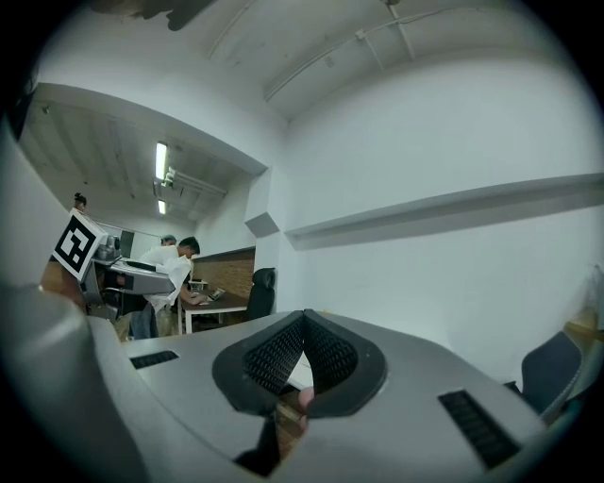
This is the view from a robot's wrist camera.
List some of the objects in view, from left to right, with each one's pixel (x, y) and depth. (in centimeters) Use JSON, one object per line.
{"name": "white desk", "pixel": [228, 302], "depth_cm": 145.6}
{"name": "black office chair", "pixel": [261, 297], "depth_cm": 98.0}

